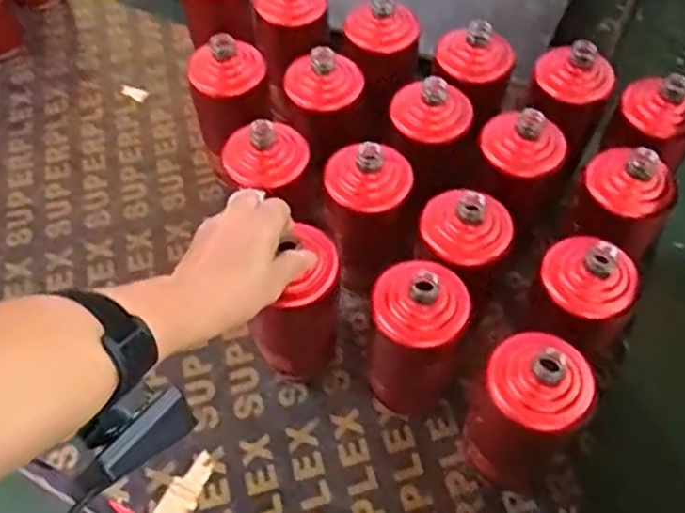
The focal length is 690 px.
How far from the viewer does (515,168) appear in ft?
2.138

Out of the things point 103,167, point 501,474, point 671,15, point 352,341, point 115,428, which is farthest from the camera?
point 671,15

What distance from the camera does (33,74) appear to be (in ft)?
2.831

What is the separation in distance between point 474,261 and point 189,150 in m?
0.417

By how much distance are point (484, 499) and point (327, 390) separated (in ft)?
0.583

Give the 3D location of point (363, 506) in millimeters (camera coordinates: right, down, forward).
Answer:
(19, 229, 630)

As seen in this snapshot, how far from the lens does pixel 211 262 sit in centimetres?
47.1

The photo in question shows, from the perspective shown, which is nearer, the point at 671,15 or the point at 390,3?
the point at 390,3

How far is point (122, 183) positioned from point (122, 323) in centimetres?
46.5

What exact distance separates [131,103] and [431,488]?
587 mm

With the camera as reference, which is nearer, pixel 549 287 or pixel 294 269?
pixel 294 269

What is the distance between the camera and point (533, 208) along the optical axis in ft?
2.529

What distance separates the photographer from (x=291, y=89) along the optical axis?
700mm

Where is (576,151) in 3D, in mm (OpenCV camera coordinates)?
(252, -113, 748)

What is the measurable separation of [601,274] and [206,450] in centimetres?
39.0

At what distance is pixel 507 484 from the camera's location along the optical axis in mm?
639

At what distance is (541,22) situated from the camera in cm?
135.8

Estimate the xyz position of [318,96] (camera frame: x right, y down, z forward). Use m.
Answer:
(-0.024, -0.160, 0.688)

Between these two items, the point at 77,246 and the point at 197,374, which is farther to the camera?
the point at 77,246

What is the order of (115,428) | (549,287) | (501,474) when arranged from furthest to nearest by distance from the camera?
1. (501,474)
2. (549,287)
3. (115,428)

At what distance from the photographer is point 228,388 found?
0.687 m

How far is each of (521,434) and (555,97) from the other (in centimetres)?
34.4

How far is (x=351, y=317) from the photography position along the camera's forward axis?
2.430 ft
